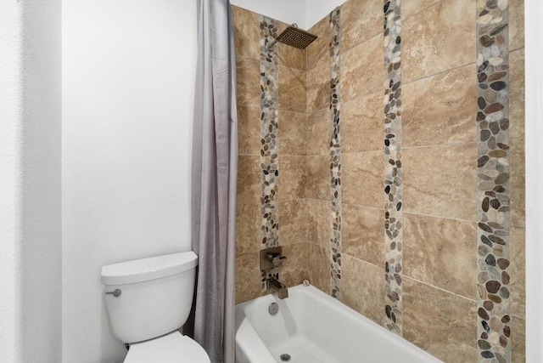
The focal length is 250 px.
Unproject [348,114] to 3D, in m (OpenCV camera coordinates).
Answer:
(0.47, -0.41, 1.52)

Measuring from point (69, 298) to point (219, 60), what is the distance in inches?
54.9

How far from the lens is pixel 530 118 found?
1.54 ft

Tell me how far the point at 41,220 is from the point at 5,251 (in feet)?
0.82

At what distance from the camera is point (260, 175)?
5.44 ft

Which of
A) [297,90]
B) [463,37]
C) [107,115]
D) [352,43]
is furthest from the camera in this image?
[297,90]

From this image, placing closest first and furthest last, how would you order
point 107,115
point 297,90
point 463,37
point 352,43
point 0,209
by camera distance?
1. point 0,209
2. point 463,37
3. point 107,115
4. point 352,43
5. point 297,90

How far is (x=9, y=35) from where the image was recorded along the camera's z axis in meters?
0.70

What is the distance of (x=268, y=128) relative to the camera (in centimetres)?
169

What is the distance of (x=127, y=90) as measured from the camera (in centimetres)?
130

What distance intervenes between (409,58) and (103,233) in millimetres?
1732

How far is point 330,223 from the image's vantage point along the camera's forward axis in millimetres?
1658

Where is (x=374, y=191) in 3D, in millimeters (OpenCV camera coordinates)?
(567, 56, 1366)

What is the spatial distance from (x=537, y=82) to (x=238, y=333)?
1507mm

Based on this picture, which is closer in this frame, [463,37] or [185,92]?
[463,37]

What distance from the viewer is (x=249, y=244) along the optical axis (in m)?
1.63

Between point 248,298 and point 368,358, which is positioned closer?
point 368,358

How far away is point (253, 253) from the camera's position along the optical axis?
5.41 feet

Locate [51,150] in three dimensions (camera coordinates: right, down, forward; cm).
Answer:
(-92, -13, 104)

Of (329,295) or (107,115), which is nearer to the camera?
(107,115)

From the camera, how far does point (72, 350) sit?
120 cm

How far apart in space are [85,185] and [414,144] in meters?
1.60

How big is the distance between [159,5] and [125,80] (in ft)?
1.57
